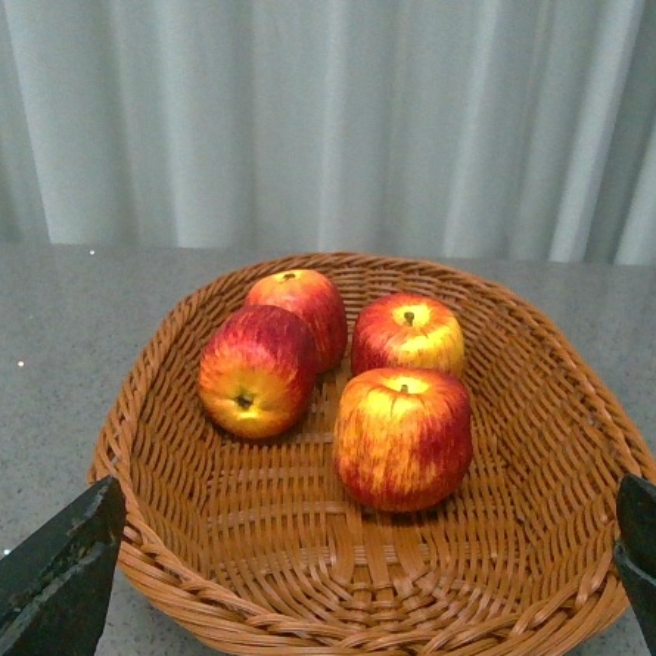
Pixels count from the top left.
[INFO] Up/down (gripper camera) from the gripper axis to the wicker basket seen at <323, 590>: Down
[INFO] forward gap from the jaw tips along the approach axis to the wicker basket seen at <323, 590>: 3.6 in
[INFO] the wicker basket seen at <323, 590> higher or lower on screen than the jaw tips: Lower
